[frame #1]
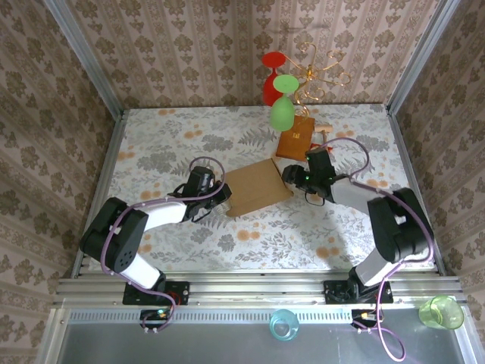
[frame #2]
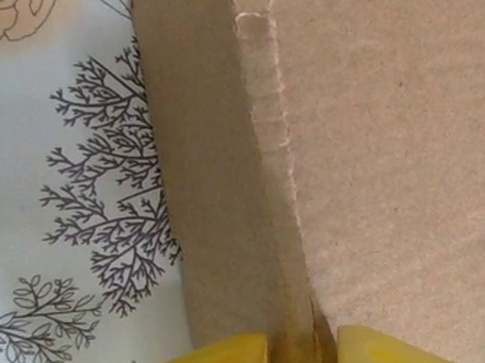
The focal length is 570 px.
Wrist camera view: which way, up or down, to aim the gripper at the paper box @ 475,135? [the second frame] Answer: up
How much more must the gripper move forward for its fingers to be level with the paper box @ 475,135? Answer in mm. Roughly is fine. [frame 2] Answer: 36
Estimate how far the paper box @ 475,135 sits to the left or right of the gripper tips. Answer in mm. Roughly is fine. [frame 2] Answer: right by 36
